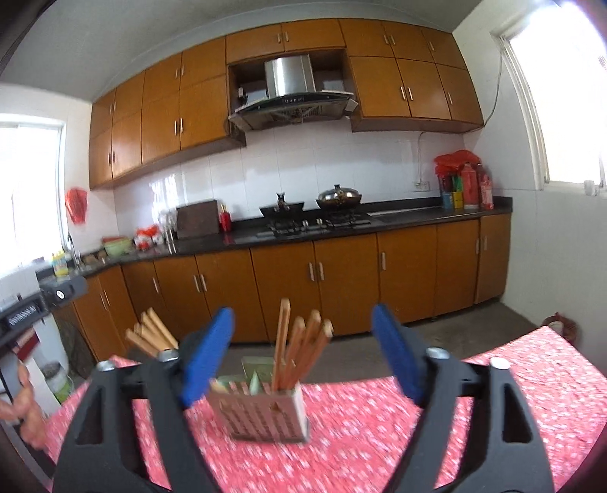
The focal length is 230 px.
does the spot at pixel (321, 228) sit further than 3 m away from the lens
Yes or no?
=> No
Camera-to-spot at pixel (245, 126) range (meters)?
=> 1.60
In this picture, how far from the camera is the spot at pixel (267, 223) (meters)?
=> 1.89
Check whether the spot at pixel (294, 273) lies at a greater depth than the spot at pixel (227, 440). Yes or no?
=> Yes
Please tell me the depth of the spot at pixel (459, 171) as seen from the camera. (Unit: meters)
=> 1.49
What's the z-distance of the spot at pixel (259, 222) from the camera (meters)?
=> 1.90
